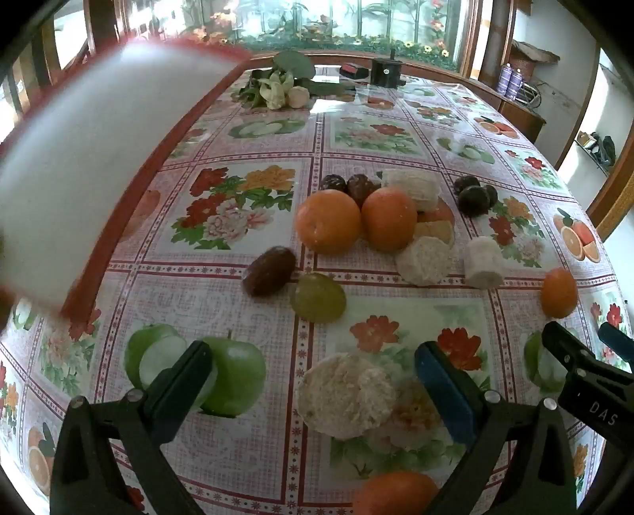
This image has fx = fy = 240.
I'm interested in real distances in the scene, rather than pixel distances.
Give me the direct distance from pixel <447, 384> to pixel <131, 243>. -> Looks like 21.1 cm.
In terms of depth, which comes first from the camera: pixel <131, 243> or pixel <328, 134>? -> That would be pixel <131, 243>.
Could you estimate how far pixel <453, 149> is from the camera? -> 22.2 cm, roughly.
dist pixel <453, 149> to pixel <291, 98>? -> Somewhere around 20.8 cm.
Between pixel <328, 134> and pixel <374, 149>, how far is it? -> It comes to 5.0 cm.
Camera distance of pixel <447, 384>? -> Roughly 7.4 cm from the viewpoint.
